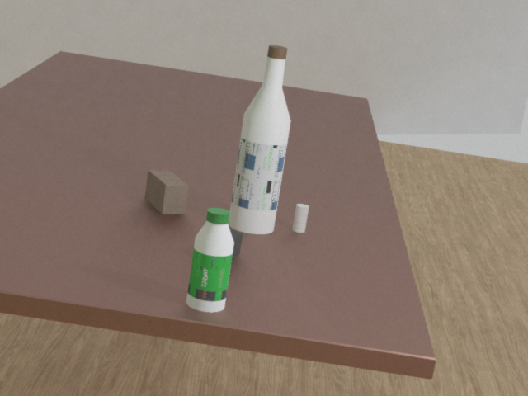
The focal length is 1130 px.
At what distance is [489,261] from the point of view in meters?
4.355

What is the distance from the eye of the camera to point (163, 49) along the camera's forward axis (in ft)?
17.806

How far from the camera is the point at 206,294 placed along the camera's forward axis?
1.462 m

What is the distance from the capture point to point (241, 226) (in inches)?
71.94

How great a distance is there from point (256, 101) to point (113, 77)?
1.262 m

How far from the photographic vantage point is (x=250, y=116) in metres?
1.789

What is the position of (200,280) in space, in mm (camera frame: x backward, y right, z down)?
(-1459, -82, 106)

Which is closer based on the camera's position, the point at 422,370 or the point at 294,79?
the point at 422,370

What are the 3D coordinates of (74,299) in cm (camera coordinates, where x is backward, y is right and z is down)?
(-144.4, -24.3, 13.0)

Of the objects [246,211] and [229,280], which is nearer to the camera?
[229,280]

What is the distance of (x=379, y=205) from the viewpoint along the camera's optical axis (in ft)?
6.956

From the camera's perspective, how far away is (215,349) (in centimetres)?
315.5

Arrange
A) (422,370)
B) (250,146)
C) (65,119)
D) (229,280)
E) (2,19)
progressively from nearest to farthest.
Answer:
(422,370) < (229,280) < (250,146) < (65,119) < (2,19)

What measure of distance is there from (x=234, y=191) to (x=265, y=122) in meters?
0.132

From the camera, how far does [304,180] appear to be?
2.217m

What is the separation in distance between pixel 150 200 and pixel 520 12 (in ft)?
17.491

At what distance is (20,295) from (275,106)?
0.550m
